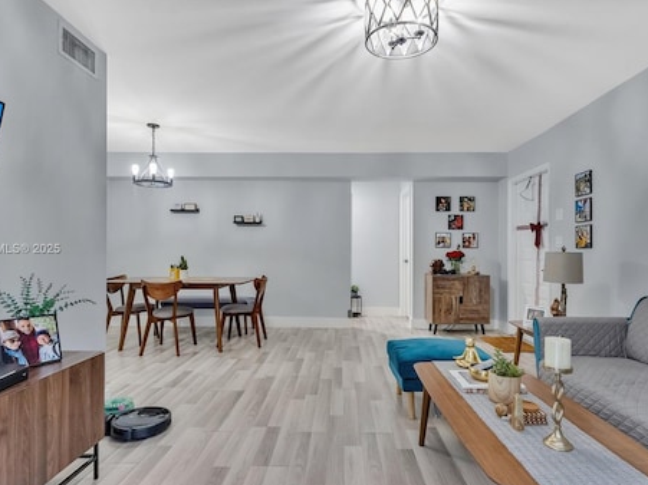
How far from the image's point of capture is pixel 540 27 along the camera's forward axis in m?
2.42

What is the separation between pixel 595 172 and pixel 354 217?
4.32 m

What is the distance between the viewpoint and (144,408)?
110 inches

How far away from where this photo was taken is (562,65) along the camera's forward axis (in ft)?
9.58

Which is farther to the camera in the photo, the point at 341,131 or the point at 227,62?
the point at 341,131

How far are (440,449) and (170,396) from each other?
2129mm

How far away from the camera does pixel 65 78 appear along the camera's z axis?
2.45m

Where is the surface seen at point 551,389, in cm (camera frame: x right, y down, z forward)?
(128, 83, 215)

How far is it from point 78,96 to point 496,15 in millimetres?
2608

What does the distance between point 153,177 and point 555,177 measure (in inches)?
185

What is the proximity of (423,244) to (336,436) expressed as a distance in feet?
13.2

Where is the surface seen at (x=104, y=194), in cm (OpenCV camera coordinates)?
(-152, -33, 279)

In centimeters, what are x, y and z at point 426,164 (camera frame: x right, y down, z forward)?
(149, -114, 569)

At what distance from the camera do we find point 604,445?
149cm

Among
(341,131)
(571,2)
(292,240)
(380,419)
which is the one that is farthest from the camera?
(292,240)

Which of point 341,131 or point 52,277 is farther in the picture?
point 341,131

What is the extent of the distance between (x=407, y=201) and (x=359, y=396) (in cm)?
404

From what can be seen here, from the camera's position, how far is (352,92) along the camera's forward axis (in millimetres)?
3503

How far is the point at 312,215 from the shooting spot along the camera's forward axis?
6.09m

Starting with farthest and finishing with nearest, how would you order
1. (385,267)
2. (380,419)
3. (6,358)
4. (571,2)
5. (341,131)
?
1. (385,267)
2. (341,131)
3. (380,419)
4. (571,2)
5. (6,358)

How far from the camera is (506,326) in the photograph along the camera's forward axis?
5674 mm

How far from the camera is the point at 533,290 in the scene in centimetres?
501
